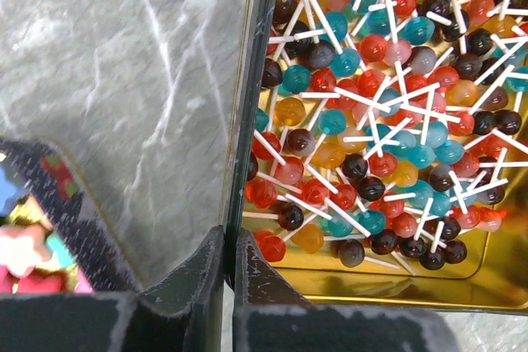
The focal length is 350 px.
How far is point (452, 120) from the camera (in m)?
0.19
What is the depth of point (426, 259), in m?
0.20
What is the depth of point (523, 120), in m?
0.20
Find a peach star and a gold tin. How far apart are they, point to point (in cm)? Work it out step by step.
Peach star: pixel (21, 251), depth ≈ 15.1 cm
Gold tin: pixel (509, 279), depth ≈ 19.8 cm
Difference across the image ≈ 25.1 cm
Depth difference = 19.8 − 15.1 = 4.7 cm
Straight-line distance = √(difference across the image² + depth difference²) = √(25.1² + 4.7²) = 25.5 cm
